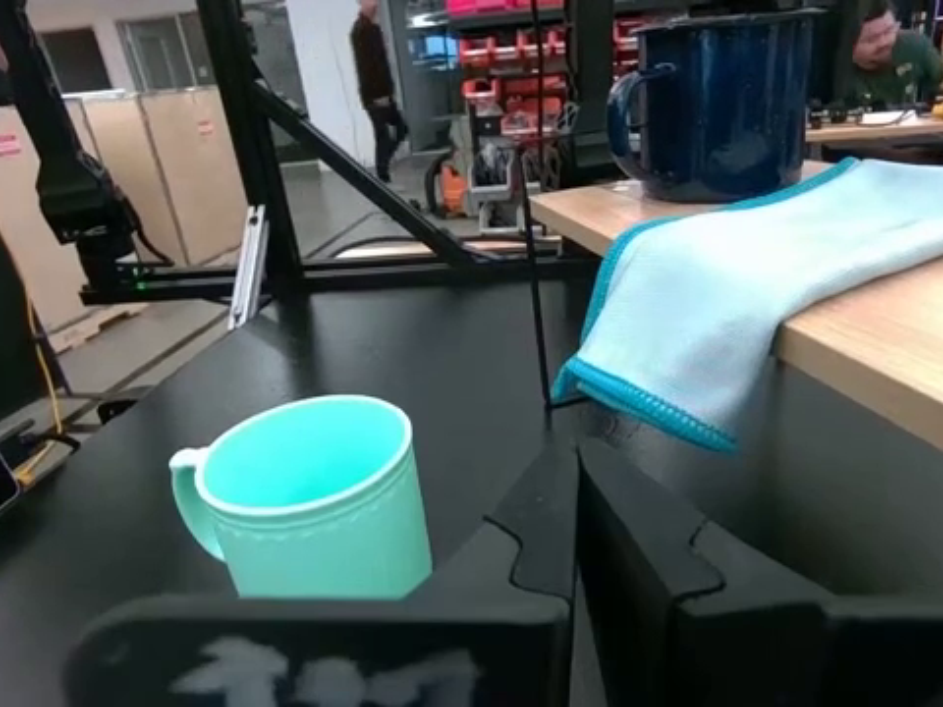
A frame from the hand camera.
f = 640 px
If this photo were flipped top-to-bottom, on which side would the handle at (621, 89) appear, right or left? right
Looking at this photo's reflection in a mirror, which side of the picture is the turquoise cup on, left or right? right
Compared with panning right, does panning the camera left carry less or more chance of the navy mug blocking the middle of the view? less
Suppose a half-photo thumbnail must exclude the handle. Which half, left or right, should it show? left
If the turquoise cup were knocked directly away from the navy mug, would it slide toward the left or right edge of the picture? left
